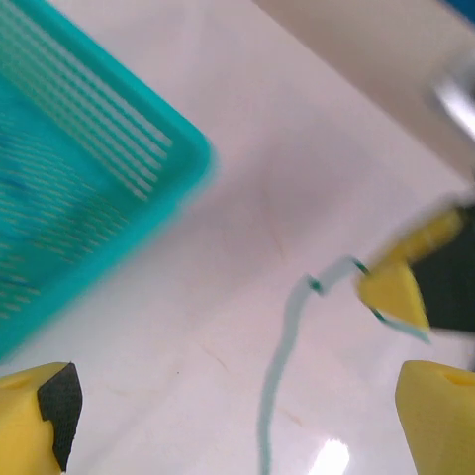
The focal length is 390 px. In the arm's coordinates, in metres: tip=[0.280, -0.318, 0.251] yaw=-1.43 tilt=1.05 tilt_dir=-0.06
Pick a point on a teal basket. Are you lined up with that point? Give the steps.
Teal basket: at (50, 160)
Spot straight below the gripper: (138, 448)
Error right in the picture ≈ -0.109 m
Error up in the picture ≈ 0.233 m
Picture right, in the arm's axes = (cos(yaw), sin(yaw)) = (cos(-1.43), sin(-1.43)) = (0.140, -0.990)
Picture up, in the arm's axes = (-sin(yaw), cos(yaw)) = (0.990, 0.140)
Move = error right * picture right + error up * picture up = -0.109 * (0.140, -0.990) + 0.233 * (0.990, 0.140) = (0.215, 0.141) m
Goal = tip + move = (0.280, -0.318) + (0.215, 0.141) = (0.495, -0.177) m
Distance to move = sqrt(0.215^2 + 0.141^2) = 0.257 m
Lined up (within 0.02 m)? 0.257 >= 0.02, so no
